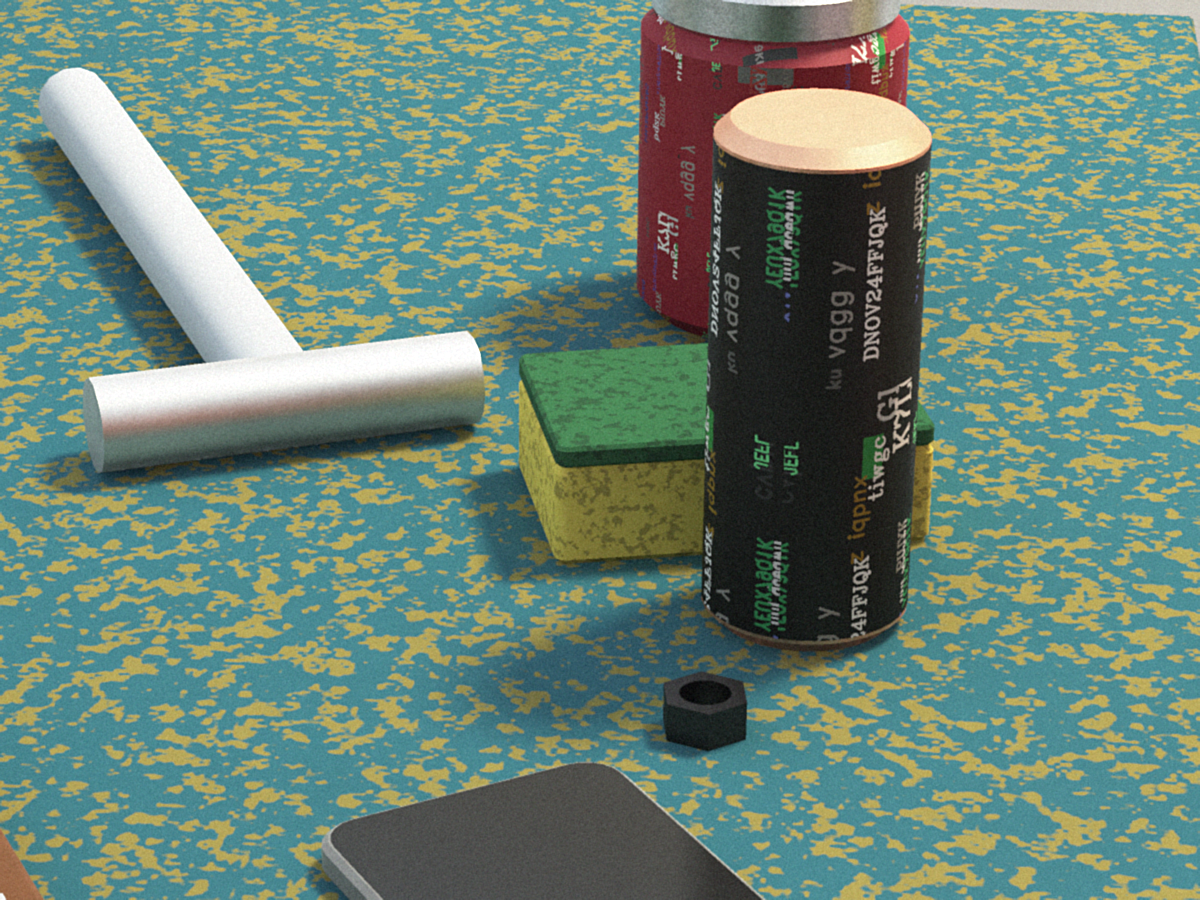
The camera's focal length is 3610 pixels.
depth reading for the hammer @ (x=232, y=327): 104.2 cm
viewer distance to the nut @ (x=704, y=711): 86.0 cm
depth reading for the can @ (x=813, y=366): 87.5 cm
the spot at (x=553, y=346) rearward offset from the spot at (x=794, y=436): 21.0 cm
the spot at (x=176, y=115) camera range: 128.7 cm
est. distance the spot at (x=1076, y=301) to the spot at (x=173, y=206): 28.4 cm
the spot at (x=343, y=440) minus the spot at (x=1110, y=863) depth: 20.8 cm
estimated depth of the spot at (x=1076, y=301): 113.3 cm
